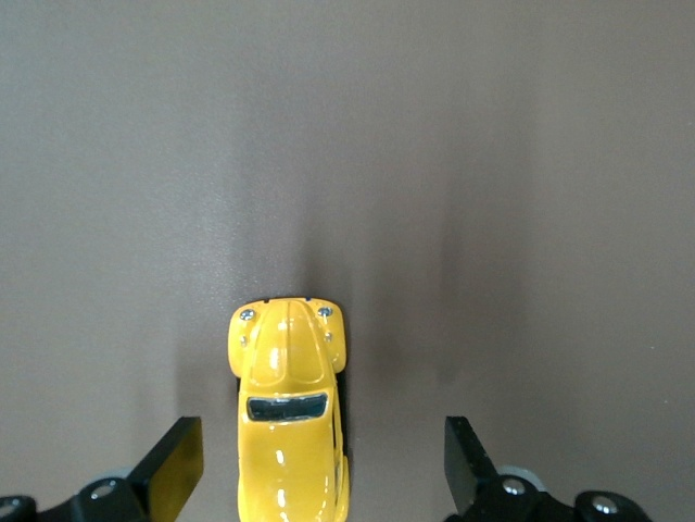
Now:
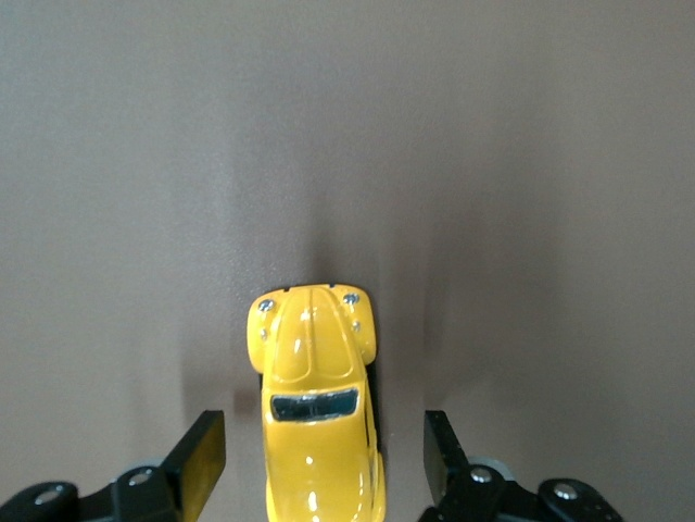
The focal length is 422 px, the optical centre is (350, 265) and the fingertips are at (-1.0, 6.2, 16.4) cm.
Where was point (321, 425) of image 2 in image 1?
[293, 426]
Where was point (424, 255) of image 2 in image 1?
[394, 274]
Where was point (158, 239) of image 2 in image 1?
[148, 249]
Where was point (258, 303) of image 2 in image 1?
[240, 313]
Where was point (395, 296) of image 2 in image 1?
[367, 310]
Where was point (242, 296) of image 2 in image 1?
[225, 305]
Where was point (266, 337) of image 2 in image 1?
[246, 344]
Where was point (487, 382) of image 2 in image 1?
[447, 389]
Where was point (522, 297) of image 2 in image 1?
[484, 313]
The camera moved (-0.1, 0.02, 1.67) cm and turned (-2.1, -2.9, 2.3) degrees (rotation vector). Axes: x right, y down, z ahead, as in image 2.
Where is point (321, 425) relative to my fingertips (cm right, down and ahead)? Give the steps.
In image 1: (293, 426)
Lens distortion: small
Without the rotation = (293, 426) rotated by (2.1, 2.9, -2.3) degrees = (321, 409)
Shift in y = 409 - 425 = -16 px
Pixels from centre = 409 - 265 = 144 px
Depth = (focal length * move down - pixels from centre * move ahead) / shift = (422 * 0.02 - 144 * 1.67) / (-16) = (8.44 - 240.48) / (-16) = -232.04 / (-16) = 14.5 cm
Right of the camera = (x - centre x) * depth / focal length = (321 - 350) * 14.5 / 422 = -1.0 cm
Down from the camera = (y - centre y) * depth / focal length = (425 - 265) * 14.5 / 422 = 5.5 cm
Offset = (right, down, depth) - fingertips = (-1.0, 5.5, 14.5) - (-1.0, 6.2, 16.4) = (0.0, -0.7, -1.9) cm
Between the fingers? yes
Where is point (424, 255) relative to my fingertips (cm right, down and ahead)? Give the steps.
In image 1: (394, 274)
Lens distortion: small
Without the rotation = (394, 274) rotated by (2.1, 2.9, -2.3) degrees = (416, 256)
Shift in x = 416 - 424 = -8 px, too small to triangulate
Estimated depth ~ 17.0 cm
Right of the camera = (x - centre x) * depth / focal length = (424 - 350) * 17.0 / 422 = 3.0 cm
Down from the camera = (y - centre y) * depth / focal length = (255 - 265) * 17.0 / 422 = -0.4 cm
Offset = (right, down, depth) - fingertips = (3.0, -0.4, 17.0) - (-1.0, 6.2, 16.4) = (4.0, -6.6, 0.6) cm
Between the fingers? no
